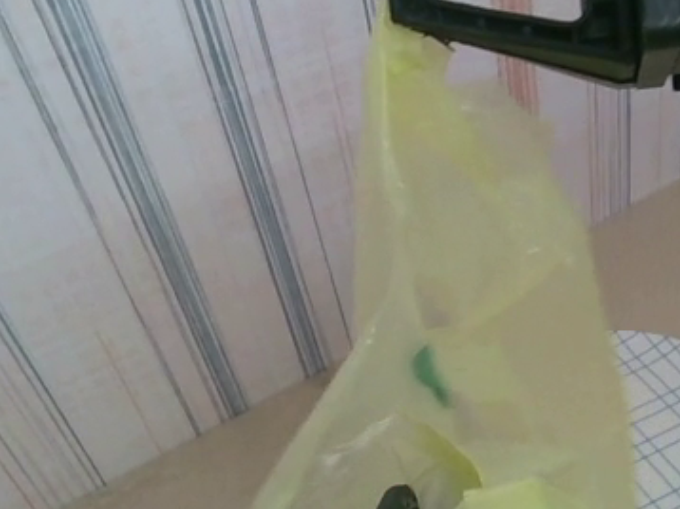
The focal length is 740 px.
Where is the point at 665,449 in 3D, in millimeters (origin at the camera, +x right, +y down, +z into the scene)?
(252, 151, 548)

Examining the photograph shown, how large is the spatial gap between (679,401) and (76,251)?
487 mm

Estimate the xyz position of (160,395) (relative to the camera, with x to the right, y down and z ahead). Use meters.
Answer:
(-0.152, 0.122, 0.650)

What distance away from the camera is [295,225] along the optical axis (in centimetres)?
64.1

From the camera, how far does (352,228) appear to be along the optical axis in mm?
670

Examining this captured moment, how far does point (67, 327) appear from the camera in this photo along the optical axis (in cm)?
58.7

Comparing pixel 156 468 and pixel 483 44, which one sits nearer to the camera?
pixel 483 44

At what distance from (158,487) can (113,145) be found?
0.960 ft

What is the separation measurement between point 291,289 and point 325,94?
176 millimetres

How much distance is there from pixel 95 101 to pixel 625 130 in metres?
0.537

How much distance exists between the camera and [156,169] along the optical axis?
56.6 cm

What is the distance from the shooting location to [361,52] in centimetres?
60.0

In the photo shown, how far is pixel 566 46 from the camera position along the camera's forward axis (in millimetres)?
207

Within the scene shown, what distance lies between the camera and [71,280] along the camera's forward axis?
57.2 cm

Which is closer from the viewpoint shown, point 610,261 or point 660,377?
point 660,377

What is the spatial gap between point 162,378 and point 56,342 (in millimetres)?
95

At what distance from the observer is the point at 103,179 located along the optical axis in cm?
55.2

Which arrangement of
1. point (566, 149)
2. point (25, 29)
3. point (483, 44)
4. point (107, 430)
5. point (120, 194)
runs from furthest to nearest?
point (566, 149)
point (107, 430)
point (120, 194)
point (25, 29)
point (483, 44)

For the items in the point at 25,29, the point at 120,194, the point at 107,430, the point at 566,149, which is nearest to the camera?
the point at 25,29

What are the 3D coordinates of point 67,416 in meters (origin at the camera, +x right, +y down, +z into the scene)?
(-0.218, 0.131, 0.618)

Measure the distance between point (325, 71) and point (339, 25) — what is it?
0.036 metres

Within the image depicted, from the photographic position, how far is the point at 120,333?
23.95 inches

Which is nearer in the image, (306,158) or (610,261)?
(306,158)
